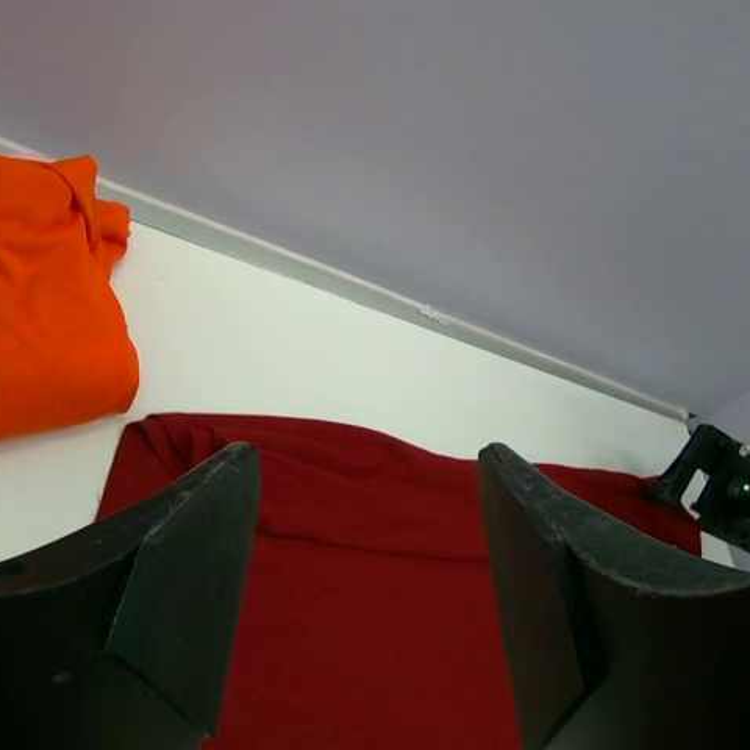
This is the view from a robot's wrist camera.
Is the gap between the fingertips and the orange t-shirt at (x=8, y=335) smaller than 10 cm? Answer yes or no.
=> No.
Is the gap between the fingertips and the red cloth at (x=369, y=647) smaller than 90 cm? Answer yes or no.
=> Yes.
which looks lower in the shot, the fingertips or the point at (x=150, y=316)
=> The fingertips.
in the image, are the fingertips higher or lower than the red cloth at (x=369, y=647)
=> Higher.
